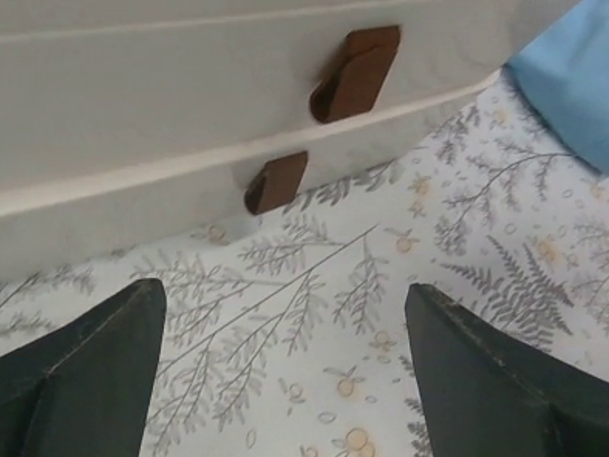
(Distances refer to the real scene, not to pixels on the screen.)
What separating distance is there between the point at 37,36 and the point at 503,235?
0.31 metres

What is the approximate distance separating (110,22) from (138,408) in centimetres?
8.2

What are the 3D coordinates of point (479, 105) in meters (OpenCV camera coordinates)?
(0.117, -0.082, 0.406)

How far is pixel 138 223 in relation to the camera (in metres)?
0.24

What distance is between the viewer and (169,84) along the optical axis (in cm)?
16.0

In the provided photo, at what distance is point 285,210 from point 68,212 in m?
0.13

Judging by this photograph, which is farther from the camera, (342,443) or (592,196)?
(592,196)

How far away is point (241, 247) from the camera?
0.965ft

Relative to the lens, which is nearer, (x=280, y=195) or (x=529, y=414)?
(x=529, y=414)

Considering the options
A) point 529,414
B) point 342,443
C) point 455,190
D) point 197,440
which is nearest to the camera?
point 529,414

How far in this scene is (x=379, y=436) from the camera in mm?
290

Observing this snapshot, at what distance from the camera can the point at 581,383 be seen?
0.09 m

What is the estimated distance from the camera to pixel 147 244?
0.899ft

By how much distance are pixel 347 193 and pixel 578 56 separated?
0.654 ft

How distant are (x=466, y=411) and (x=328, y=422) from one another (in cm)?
18.9

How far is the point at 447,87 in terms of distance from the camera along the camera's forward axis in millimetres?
268

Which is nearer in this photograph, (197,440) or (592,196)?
(197,440)

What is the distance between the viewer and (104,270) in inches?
10.29

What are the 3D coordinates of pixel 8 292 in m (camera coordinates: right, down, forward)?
(-0.120, 0.026, 0.242)

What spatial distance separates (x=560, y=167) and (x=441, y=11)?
26.5 cm

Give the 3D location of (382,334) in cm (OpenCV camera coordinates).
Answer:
(4.0, 5.4, 31.1)

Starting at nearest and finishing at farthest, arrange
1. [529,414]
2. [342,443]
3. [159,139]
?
1. [529,414]
2. [159,139]
3. [342,443]

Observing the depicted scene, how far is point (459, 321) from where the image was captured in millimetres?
115
